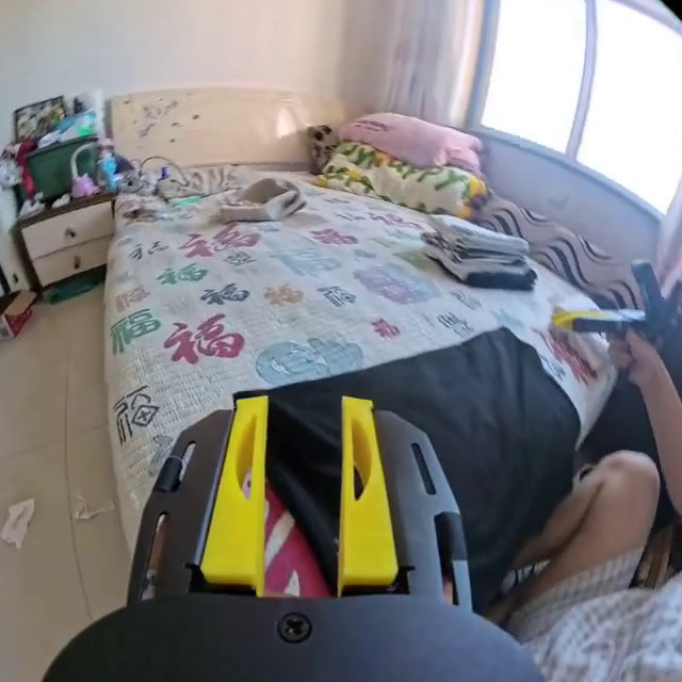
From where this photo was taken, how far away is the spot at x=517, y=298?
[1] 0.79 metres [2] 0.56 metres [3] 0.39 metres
[1] 0.79 metres
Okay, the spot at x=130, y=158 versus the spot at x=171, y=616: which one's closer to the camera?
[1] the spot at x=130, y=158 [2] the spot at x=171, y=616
[2] the spot at x=171, y=616
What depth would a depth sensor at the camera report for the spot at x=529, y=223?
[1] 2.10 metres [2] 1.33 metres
[2] 1.33 metres
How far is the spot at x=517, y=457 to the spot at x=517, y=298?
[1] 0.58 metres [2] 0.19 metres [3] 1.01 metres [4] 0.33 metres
[1] 0.58 metres
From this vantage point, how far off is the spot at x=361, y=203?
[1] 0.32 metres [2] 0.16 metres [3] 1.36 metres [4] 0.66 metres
[3] 1.36 metres
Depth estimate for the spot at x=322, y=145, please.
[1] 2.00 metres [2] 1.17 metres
[1] 2.00 metres
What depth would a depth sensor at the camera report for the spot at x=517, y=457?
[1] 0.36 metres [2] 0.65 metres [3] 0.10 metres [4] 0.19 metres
[1] 0.36 metres
